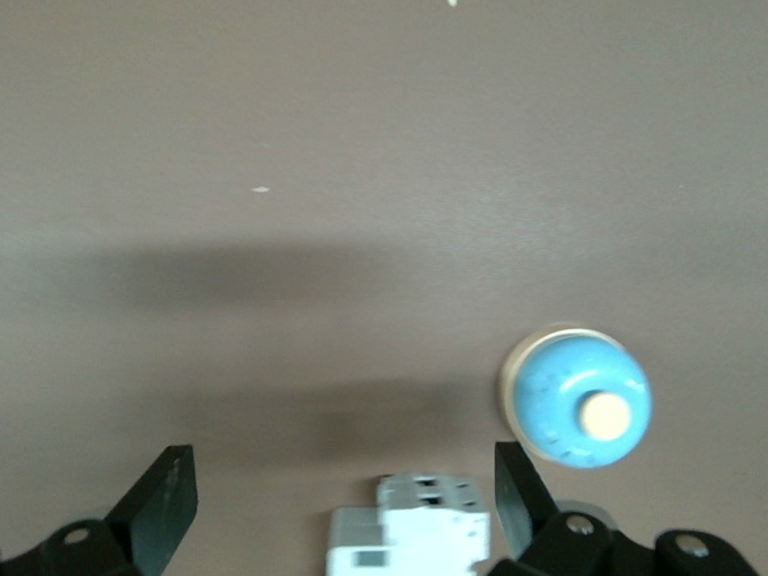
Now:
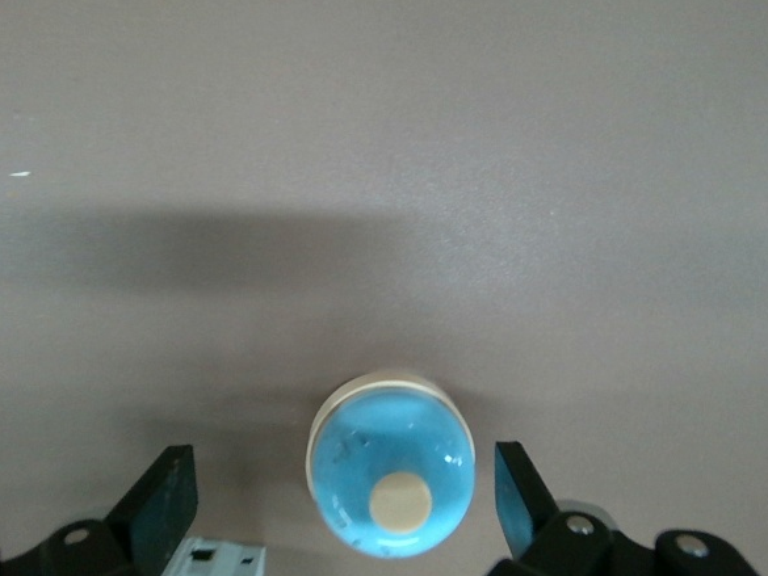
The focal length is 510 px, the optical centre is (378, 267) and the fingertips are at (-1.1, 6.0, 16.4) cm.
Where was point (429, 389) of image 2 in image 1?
[596, 334]
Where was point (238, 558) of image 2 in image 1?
[454, 484]
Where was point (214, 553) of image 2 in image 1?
[435, 481]
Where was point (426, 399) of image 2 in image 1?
[599, 340]
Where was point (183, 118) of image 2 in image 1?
[384, 137]
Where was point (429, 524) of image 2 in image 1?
[626, 432]
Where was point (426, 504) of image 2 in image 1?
[625, 414]
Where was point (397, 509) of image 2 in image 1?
[603, 420]
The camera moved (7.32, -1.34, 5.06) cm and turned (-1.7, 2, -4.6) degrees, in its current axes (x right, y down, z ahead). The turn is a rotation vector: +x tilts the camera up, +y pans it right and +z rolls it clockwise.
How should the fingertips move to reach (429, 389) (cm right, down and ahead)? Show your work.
Same point in image 1: (596, 334)
Lens distortion: small
Corrected for the turn = (596, 334) rotated by (1.7, -2, 4.6) degrees = (569, 334)
Shift in x = 569 - 429 = 140 px
Pixels from centre = 569 - 378 = 191 px
Depth = (focal length * move right - pixels from centre * move ahead) / shift = (510 * 7.32 - 191 * 5.06) / 140 = (3733.2 - 966.46) / 140 = 2766.74 / 140 = 19.8 cm
Right of the camera = (x - centre x) * depth / focal length = (429 - 378) * 19.8 / 510 = 2.0 cm
Down from the camera = (y - centre y) * depth / focal length = (389 - 267) * 19.8 / 510 = 4.7 cm
From the fingertips = (right, down, depth) - fingertips = (2.0, 4.7, 19.8) - (-1.1, 6.0, 16.4) = (3.1, -1.3, 3.4) cm
Between the fingers? no
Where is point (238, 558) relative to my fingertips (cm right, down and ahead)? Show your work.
Same point in image 1: (454, 484)
Lens distortion: small
Corrected for the turn = (454, 484) rotated by (1.7, -2, 4.6) degrees = (418, 470)
Shift in x = 418 - 238 = 180 px
Pixels from centre = 418 - 378 = 40 px
Depth = (focal length * move right - pixels from centre * move ahead) / shift = (510 * 7.32 - 40 * 5.06) / 180 = (3733.2 - 202.4) / 180 = 3530.8 / 180 = 19.6 cm
Right of the camera ≈ -5.5 cm
Down from the camera ≈ 11.3 cm
From the fingertips = (right, down, depth) - fingertips = (-5.5, 11.3, 19.6) - (-1.1, 6.0, 16.4) = (-4.4, 5.3, 3.2) cm
Between the fingers? no
